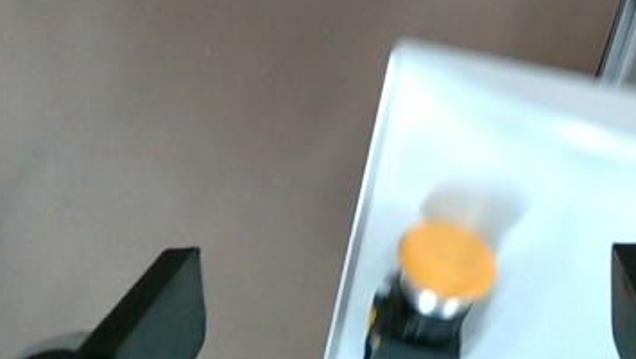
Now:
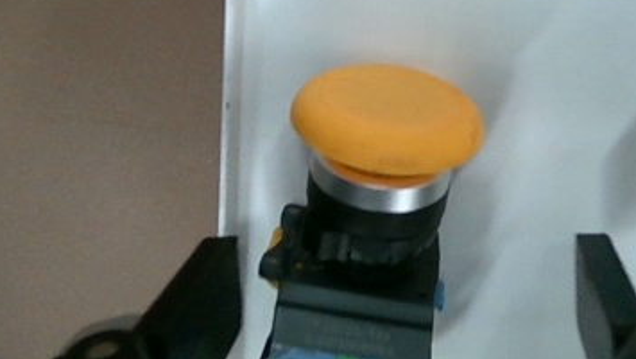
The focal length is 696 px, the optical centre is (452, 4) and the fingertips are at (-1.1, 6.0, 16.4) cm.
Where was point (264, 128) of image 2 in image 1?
[373, 251]
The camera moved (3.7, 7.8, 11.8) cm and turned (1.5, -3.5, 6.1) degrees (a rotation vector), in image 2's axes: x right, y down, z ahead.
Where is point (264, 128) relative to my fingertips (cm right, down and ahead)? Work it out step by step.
Match in image 1: (373, 251)
Lens distortion: small
With the camera's turn undone = (373, 251) rotated by (-1.5, 3.5, -6.1) degrees = (443, 275)
Shift in x = 443 - 264 = 179 px
Pixels from centre = 443 - 452 = -9 px
Depth = (focal length · move right - pixels from centre · move ahead) / shift = (696 · 3.7 - (-9) · 11.8) / 179 = (2575.2 - (-106.2)) / 179 = 2681.4 / 179 = 15.0 cm
Right of the camera = (x - centre x) · depth / focal length = (264 - 452) · 15.0 / 696 = -4.1 cm
Down from the camera = (y - centre y) · depth / focal length = (128 - 4) · 15.0 / 696 = 2.7 cm
Offset = (right, down, depth) - fingertips = (-4.1, 2.7, 15.0) - (-1.1, 6.0, 16.4) = (-3.0, -3.3, -1.4) cm
Between the fingers? no
